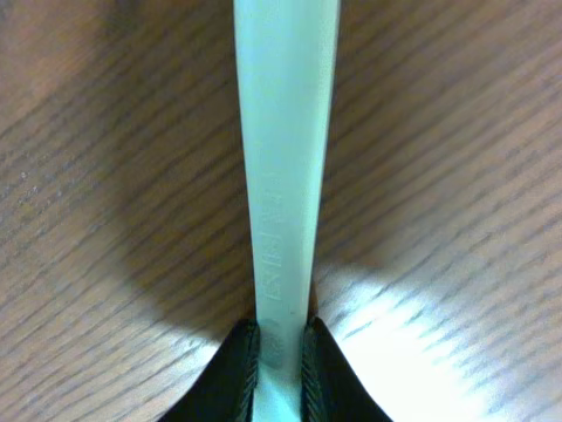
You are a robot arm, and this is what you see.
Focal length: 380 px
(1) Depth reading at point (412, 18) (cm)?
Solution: around 7.6 cm
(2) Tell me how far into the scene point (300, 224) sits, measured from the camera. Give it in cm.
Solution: around 8.5 cm
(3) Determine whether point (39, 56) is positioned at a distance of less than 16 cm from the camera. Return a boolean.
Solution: true
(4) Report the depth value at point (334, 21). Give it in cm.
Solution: around 7.5 cm
